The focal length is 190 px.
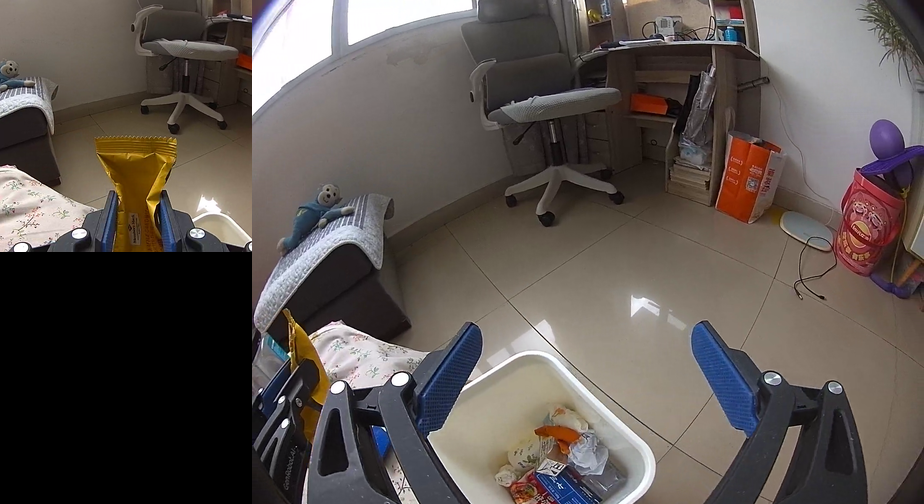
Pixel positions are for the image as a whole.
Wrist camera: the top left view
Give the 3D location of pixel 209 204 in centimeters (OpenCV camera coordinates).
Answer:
(30.1, 27.6, 61.2)

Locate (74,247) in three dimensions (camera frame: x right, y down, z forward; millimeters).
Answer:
(-22, 48, 65)

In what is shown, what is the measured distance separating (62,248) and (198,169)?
0.81 m

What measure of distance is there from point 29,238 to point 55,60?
1.07 metres

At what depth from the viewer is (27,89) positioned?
26.12 inches

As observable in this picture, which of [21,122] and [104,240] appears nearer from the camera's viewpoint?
[104,240]

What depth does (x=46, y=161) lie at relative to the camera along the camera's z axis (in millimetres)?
670

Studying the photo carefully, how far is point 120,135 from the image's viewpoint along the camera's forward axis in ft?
3.53

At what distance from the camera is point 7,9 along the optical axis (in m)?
0.83

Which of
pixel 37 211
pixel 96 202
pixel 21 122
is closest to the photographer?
pixel 37 211

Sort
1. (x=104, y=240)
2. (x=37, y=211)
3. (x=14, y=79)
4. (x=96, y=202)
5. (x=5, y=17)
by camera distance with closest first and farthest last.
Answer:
(x=104, y=240) < (x=37, y=211) < (x=96, y=202) < (x=14, y=79) < (x=5, y=17)

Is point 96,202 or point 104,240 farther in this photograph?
point 96,202

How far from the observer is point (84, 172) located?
822 mm

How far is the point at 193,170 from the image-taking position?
2.570ft

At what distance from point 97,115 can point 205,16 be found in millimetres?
1060

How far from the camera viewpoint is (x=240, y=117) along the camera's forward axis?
48.63 inches

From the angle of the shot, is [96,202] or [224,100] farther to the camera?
[224,100]

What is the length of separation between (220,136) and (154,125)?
39.8 cm

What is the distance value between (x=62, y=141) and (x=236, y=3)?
1709mm

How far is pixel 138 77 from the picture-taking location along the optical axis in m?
1.42

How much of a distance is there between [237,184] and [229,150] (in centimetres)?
25.6

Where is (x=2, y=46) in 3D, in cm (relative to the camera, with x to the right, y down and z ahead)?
(-73.1, -49.6, 91.0)

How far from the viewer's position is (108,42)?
1.21 meters
